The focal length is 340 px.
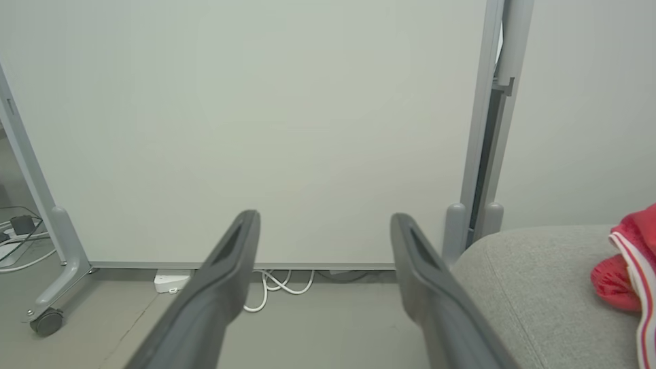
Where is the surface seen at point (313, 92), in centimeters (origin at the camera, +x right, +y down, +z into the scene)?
(-3.0, -17.9, 66.2)

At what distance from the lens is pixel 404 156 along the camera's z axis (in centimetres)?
70.2

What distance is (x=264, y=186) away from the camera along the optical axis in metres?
0.75

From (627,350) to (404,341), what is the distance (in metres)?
0.50

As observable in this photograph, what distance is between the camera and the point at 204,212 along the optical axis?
2.590 ft

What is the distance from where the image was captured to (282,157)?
720 millimetres

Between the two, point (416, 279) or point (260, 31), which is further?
point (260, 31)

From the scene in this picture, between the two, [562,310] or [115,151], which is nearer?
[562,310]

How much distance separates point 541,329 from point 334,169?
499 mm

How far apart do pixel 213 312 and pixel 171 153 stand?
73.9cm

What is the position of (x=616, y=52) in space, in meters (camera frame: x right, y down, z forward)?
(0.522, -0.239, 0.590)

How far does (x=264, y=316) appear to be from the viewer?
0.78m

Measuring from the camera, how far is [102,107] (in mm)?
700

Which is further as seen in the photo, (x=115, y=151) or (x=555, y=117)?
(x=115, y=151)

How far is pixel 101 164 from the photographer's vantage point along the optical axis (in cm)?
75.7

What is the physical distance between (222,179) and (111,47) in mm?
331

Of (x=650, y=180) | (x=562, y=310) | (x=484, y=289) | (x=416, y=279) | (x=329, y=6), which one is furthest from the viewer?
(x=650, y=180)

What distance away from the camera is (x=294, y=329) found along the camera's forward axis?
0.74m

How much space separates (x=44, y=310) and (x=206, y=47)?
2.323ft

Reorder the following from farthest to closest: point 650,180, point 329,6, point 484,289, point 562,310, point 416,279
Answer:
point 650,180, point 329,6, point 484,289, point 562,310, point 416,279

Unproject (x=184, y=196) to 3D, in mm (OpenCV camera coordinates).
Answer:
(-335, 27, 774)

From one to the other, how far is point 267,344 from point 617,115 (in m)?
0.85

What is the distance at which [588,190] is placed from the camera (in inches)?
27.67
